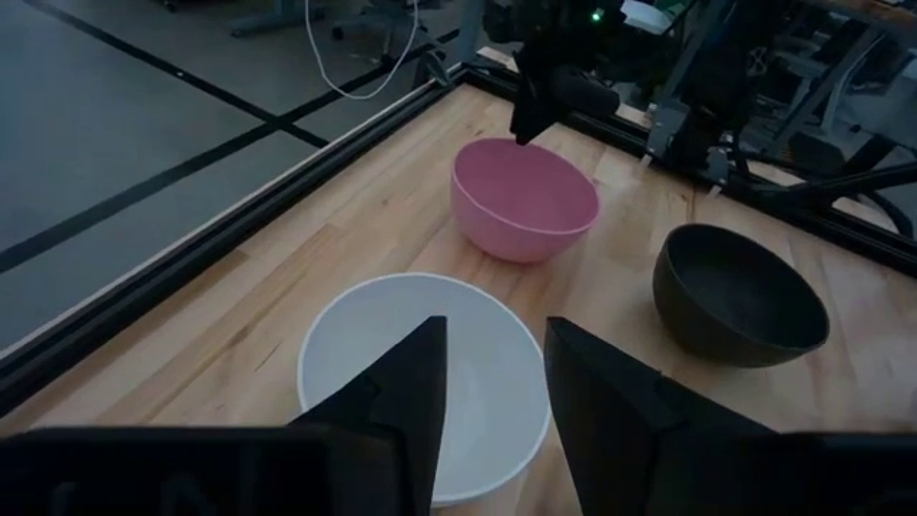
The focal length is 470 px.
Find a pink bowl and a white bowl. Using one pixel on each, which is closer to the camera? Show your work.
Pink bowl: pixel (523, 195), depth ~ 51.2 cm
White bowl: pixel (497, 413), depth ~ 29.7 cm
Depths: 29.7 < 51.2
Closer: white bowl
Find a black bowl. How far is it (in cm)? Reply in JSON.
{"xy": [742, 314], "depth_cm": 45.2}
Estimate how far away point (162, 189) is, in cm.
158.3
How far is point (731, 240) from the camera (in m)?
0.461
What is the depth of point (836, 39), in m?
2.171
